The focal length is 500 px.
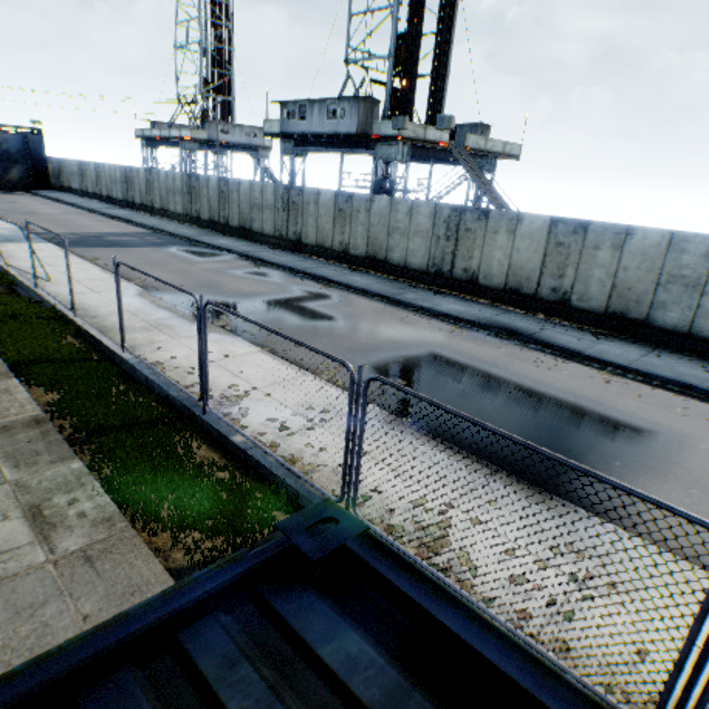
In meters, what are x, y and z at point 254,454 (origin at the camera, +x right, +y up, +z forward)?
(-1.60, -1.59, 7.84)

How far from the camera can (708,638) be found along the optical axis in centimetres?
366

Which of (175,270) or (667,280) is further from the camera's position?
(175,270)

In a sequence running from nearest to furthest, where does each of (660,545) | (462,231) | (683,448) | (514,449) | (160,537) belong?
(160,537), (660,545), (514,449), (683,448), (462,231)

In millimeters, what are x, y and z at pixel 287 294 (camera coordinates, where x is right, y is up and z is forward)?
(-2576, 2262, 18821)

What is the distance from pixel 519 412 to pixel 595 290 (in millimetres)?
8215

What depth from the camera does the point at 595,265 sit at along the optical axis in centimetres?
1656

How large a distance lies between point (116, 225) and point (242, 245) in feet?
37.0

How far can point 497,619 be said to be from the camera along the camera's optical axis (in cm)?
502

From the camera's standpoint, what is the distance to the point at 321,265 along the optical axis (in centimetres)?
2412

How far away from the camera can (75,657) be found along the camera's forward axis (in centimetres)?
131

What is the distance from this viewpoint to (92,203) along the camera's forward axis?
43.9 meters

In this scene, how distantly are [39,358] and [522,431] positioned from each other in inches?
407

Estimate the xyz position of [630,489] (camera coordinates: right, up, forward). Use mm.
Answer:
(2139, -1051, 3867)

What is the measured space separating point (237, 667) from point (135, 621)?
0.33 metres

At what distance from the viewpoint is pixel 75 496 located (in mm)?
6496

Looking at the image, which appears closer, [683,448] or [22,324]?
[683,448]

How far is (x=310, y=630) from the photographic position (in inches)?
62.3

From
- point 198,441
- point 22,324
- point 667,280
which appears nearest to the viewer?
point 198,441

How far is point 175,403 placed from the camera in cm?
953

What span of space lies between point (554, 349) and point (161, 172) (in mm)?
32640

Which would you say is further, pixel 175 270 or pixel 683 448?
pixel 175 270

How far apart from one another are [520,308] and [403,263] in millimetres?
5886
